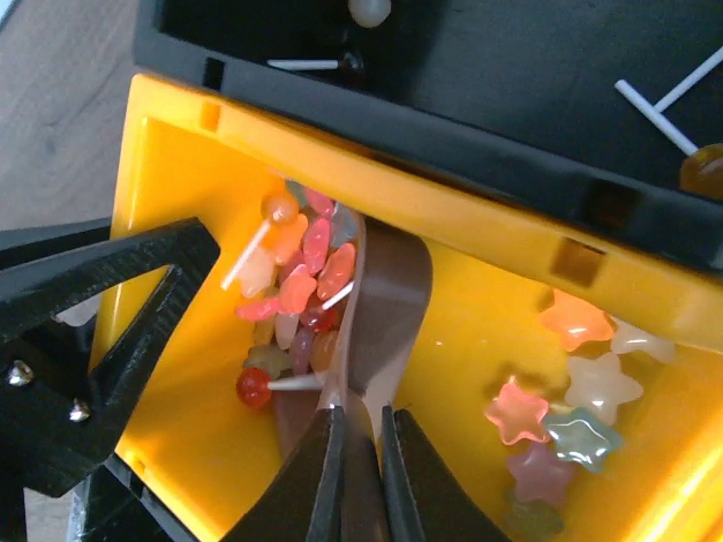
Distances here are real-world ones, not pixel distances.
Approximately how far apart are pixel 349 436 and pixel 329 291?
0.087 metres

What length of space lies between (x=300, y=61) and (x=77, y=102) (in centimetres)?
19.9

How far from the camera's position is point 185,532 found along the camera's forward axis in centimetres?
13.3

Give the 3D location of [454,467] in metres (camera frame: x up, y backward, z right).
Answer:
(-0.072, -0.163, 0.034)

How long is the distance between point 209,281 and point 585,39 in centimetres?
14.3

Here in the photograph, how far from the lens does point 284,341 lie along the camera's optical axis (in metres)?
0.181

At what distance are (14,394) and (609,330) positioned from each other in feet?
0.542

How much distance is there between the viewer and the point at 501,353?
0.504 feet

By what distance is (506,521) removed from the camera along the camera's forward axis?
15.8 centimetres

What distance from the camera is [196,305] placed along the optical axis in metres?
0.159

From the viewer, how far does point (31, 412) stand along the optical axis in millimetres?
117

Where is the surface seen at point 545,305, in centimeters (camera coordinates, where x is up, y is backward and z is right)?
(-1.1, -14.4, 5.9)

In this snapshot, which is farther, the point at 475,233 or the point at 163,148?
the point at 163,148

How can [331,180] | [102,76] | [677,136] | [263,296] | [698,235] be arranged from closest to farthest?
[698,235] < [331,180] < [677,136] < [263,296] < [102,76]

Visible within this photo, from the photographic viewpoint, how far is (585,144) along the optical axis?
5.38 inches

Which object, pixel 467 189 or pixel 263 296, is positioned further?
pixel 263 296

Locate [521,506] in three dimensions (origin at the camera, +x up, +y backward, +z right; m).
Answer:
(-0.079, -0.150, 0.054)

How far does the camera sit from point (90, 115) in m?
0.269

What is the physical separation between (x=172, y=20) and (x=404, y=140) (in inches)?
3.01

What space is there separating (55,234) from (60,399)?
0.049 meters

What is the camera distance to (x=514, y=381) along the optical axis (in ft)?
0.497

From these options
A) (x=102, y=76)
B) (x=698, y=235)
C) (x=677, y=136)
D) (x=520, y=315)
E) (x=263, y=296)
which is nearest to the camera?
(x=698, y=235)

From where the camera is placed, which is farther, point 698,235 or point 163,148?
point 163,148
